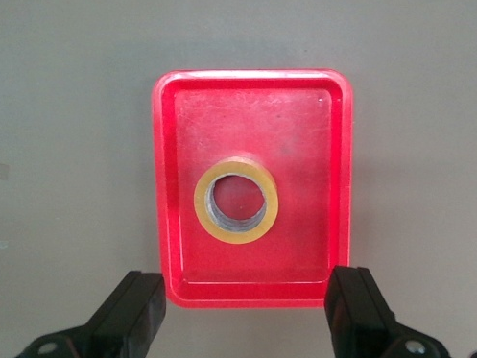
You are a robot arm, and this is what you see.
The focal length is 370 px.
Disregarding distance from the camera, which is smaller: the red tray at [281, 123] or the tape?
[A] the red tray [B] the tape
B
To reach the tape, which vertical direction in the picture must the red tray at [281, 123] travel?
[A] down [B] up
A
